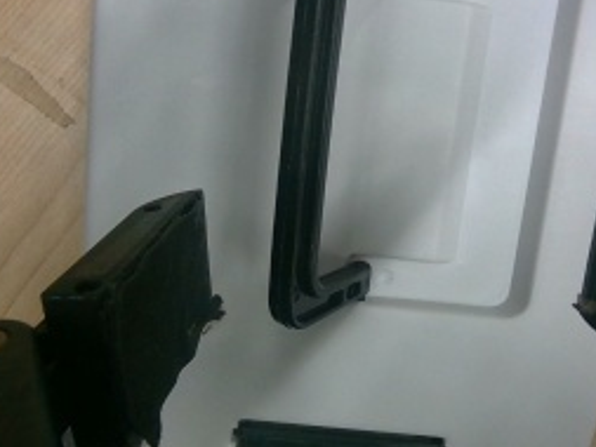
(1) Check whether the camera can see a black bar handle.
Solution: Yes.
(2) Tell me the distance from the viewpoint to the surface at <151, 424>. Report lengths in millimeters. Number only.
Solution: 79
(3) How far into the scene is the flat white plastic lid located at <208, 67>, counting from the camera? Report lengths in millimeters. Number only.
Solution: 158
